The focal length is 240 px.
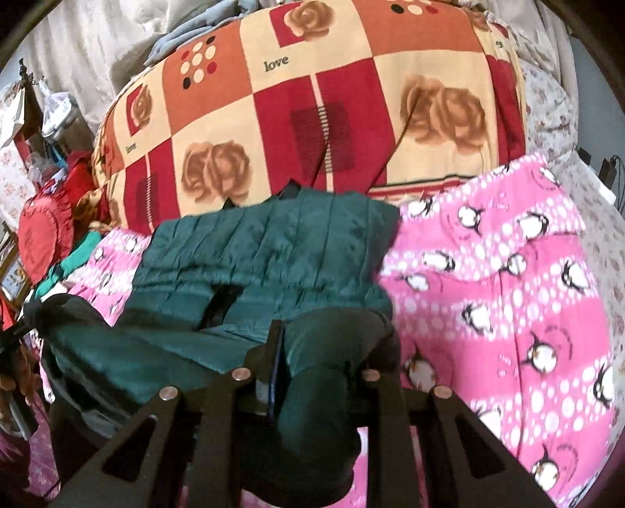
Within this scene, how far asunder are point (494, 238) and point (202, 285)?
17.70 inches

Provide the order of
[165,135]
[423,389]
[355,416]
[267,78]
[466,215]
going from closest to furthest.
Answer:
[355,416] → [423,389] → [466,215] → [267,78] → [165,135]

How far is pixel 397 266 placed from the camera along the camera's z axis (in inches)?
12.78

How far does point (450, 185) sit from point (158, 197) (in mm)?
703

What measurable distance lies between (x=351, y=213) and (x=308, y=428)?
303 millimetres

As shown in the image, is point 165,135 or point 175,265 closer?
point 175,265

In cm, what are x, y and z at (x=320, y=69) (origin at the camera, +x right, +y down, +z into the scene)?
(3.7, -38.3, 34.7)

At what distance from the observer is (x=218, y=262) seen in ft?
1.008

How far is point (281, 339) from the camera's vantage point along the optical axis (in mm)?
103

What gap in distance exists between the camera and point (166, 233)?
39.6 cm

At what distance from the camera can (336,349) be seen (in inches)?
3.57

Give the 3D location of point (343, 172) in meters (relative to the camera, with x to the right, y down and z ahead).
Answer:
(0.077, -0.176, 0.417)

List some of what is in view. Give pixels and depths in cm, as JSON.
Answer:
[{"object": "jacket", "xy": [274, 254], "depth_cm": 31.5}]

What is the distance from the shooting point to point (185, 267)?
1.088 ft

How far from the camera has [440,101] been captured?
32.0cm

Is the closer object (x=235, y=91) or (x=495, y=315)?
(x=495, y=315)

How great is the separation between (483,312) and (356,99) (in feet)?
1.358

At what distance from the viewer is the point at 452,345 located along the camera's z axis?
22.9 cm
